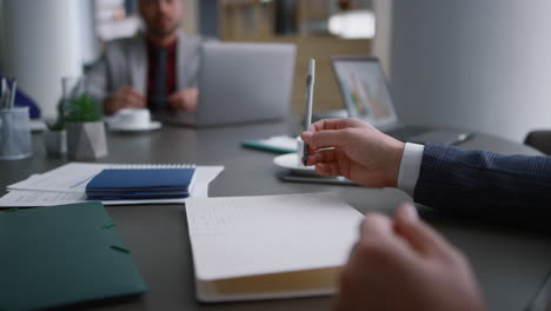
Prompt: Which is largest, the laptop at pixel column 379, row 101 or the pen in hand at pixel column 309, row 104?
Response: The laptop.

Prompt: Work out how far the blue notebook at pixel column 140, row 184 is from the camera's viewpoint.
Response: 1.01 metres.

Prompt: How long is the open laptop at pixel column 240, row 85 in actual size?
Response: 0.36 metres.

